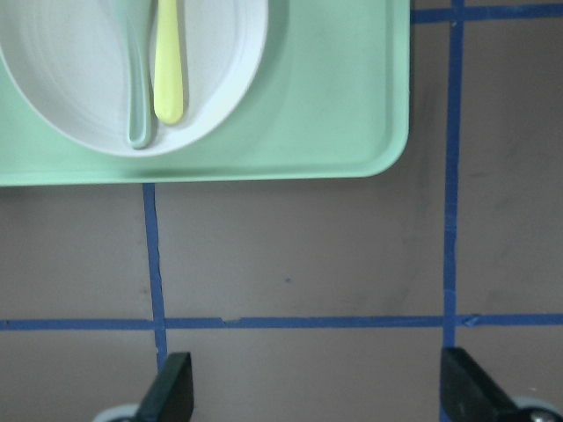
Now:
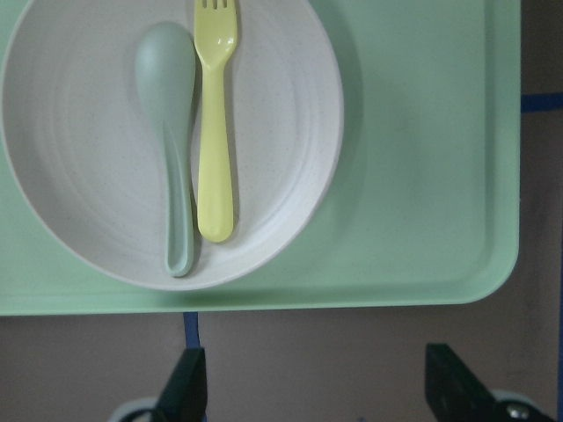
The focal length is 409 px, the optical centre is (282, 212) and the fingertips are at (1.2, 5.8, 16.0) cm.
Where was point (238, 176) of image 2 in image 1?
[187, 70]
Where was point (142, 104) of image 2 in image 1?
[110, 6]
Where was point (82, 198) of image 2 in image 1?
[59, 85]
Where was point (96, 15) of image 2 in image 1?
out of view
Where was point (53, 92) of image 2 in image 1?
out of view
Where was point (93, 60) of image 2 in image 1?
out of view
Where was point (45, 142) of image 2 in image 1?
[29, 37]
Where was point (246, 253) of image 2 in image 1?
[192, 128]
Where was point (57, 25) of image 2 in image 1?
out of view
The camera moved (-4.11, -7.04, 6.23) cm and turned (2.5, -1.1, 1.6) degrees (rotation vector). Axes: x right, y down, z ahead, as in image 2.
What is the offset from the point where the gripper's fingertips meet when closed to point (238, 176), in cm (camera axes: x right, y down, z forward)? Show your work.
Same point in image 1: (187, 70)
Lens distortion: small
Without the rotation = (187, 70) rotated by (-2.5, 1.1, -1.6) degrees = (193, 93)
Shift in y = 93 - 176 = -83 px
Pixels from centre = 93 - 212 = -119 px
Depth = (focal length * move down - pixels from centre * move ahead) / shift = (409 * (-7.04) - (-119) * 6.23) / (-83) = (-2879.36 - (-741.37)) / (-83) = -2137.99 / (-83) = 25.8 cm
Right of the camera = (x - centre x) * depth / focal length = (238 - 282) * 25.8 / 409 = -2.8 cm
Down from the camera = (y - centre y) * depth / focal length = (176 - 212) * 25.8 / 409 = -2.3 cm
From the fingertips = (right, down, depth) - fingertips = (-2.8, -2.3, 25.8) - (1.2, 5.8, 16.0) = (-4.0, -8.1, 9.8) cm
Between the fingers? no
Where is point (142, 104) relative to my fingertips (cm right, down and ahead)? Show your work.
Same point in image 1: (110, 6)
Lens distortion: small
Without the rotation = (110, 6) rotated by (-2.5, 1.1, -1.6) degrees = (117, 34)
Shift in y = 34 - 104 = -70 px
Pixels from centre = 34 - 212 = -178 px
Depth = (focal length * move down - pixels from centre * move ahead) / shift = (409 * (-7.04) - (-178) * 6.23) / (-70) = (-2879.36 - (-1108.94)) / (-70) = -1770.42 / (-70) = 25.3 cm
Right of the camera = (x - centre x) * depth / focal length = (142 - 282) * 25.3 / 409 = -8.7 cm
Down from the camera = (y - centre y) * depth / focal length = (104 - 212) * 25.3 / 409 = -6.7 cm
From the fingertips = (right, down, depth) - fingertips = (-8.7, -6.7, 25.3) - (1.2, 5.8, 16.0) = (-9.9, -12.5, 9.3) cm
Between the fingers? no
